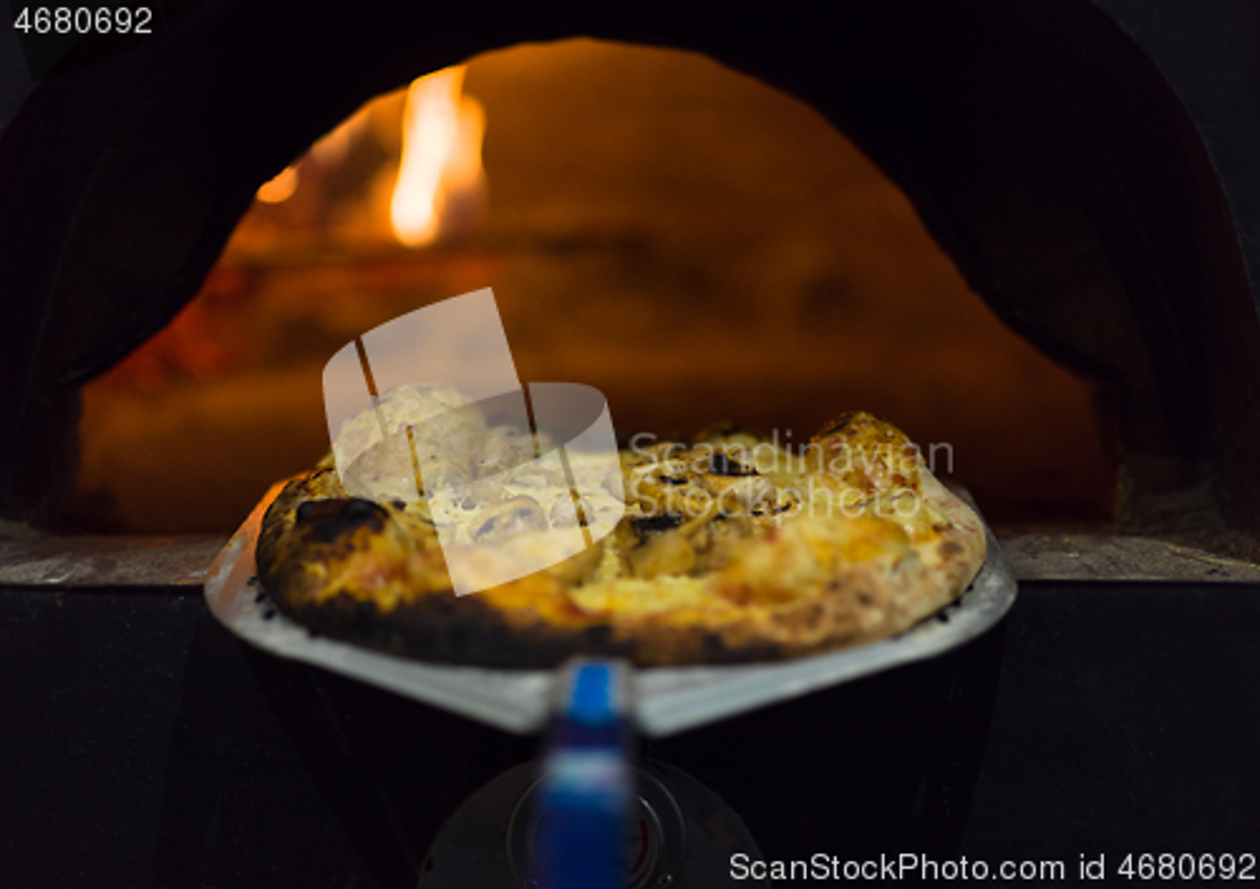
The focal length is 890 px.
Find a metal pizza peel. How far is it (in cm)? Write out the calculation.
Location: (538, 688)
Endpoints: (220, 620), (976, 635)
Size in pixels = sqrt((976 - 220)^2 + (635 - 620)^2) = 756 px
True size ≈ 28.4 cm
Distance = focal length * true size / size in pixels = 890 * 28.4 / 756 = 33.4 cm
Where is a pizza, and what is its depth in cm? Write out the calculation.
Location: (636, 557)
Endpoints: (263, 537), (984, 547)
Size in pixels = sqrt((984 - 263)^2 + (547 - 537)^2) = 721 px
True size ≈ 32.2 cm
Distance = focal length * true size / size in pixels = 890 * 32.2 / 721 = 39.7 cm
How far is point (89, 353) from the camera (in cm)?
58.9
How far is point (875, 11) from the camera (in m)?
0.547
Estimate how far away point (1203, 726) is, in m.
0.462
